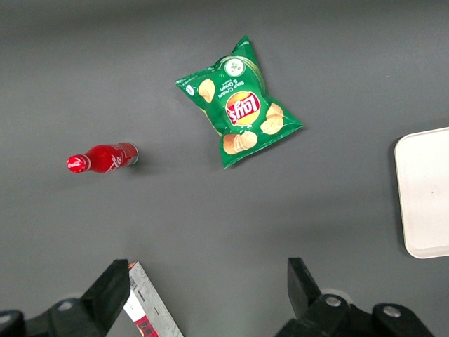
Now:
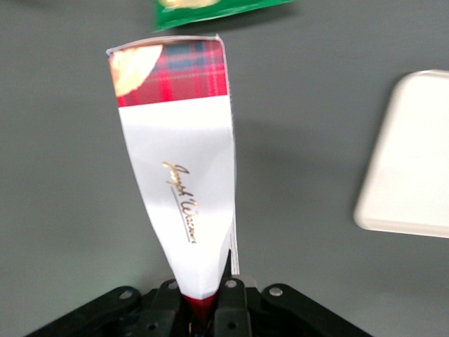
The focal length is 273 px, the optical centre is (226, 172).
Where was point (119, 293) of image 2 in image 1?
on the gripper
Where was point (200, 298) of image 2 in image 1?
moved
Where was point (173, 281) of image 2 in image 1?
on the gripper
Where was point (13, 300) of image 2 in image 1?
out of view
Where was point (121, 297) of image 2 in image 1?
on the gripper
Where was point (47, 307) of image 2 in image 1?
out of view
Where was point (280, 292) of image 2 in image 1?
on the gripper
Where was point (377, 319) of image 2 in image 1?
out of view
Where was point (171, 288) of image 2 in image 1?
on the gripper
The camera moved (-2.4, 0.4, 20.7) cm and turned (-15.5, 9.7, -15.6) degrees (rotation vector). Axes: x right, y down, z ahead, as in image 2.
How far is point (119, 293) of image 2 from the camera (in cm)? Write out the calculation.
Match in image 1: it moves with the camera, so can't triangulate
Estimated depth ≈ 10.8 cm
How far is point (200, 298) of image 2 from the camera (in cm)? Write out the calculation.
Match in image 1: it moved, so can't triangulate
Estimated depth ≈ 10.8 cm
